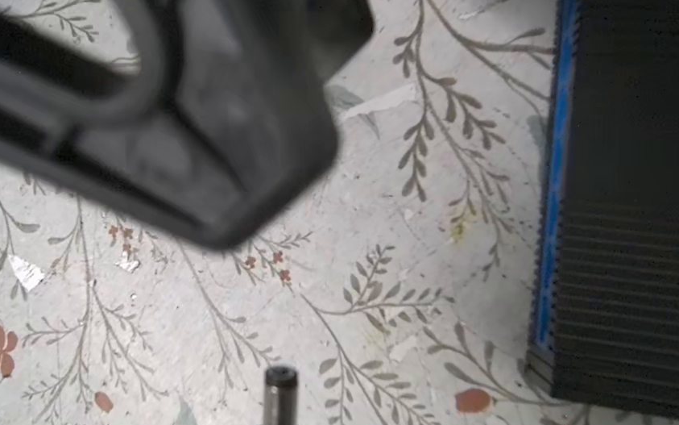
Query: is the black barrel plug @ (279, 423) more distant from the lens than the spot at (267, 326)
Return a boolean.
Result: False
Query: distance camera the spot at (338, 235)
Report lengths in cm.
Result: 18.9 cm
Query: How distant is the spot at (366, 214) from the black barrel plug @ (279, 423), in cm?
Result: 10.7 cm
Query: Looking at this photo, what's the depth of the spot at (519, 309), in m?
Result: 0.182 m
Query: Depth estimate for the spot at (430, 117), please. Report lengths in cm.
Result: 18.8 cm
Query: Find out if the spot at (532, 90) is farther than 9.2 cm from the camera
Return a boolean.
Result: True
